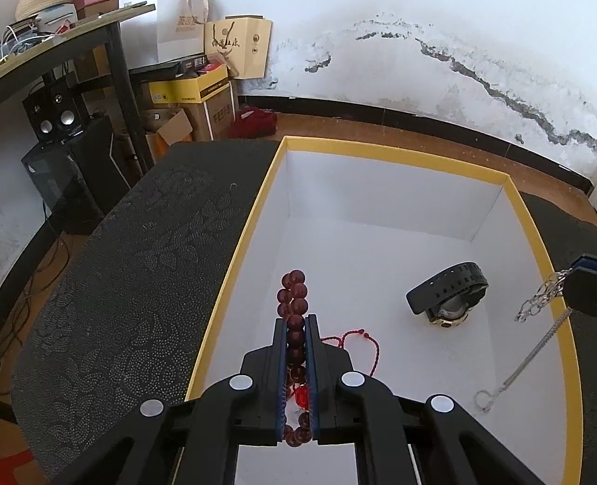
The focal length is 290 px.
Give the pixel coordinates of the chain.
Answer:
(533, 348)

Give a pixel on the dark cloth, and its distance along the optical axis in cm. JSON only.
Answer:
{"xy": [127, 278], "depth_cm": 28.1}

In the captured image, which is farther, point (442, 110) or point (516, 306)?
point (442, 110)

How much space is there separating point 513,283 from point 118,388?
382 millimetres

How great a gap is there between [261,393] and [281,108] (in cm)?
165.9

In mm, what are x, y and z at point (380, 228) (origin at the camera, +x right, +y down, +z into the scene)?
(96, -17, 324)

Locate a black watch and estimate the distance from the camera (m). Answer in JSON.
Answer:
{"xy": [449, 292], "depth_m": 0.208}

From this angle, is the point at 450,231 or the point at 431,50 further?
the point at 431,50

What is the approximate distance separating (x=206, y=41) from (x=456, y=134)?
143.2 cm

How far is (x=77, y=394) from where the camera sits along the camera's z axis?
0.187 meters

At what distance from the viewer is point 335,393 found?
75 mm

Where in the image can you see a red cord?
[366,335]

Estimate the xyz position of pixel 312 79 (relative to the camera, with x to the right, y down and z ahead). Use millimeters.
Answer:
(82, -876, 1355)

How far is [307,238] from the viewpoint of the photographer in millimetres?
312

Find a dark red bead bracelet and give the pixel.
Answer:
(293, 295)

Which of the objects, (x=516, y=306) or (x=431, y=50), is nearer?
(x=516, y=306)

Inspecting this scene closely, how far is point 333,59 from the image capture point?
4.096 ft

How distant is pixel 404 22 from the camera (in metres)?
1.001

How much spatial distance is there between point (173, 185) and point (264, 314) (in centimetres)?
25.3

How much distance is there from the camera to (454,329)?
238 mm

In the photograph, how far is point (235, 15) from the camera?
111.8 centimetres

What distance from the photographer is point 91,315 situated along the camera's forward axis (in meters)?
0.247
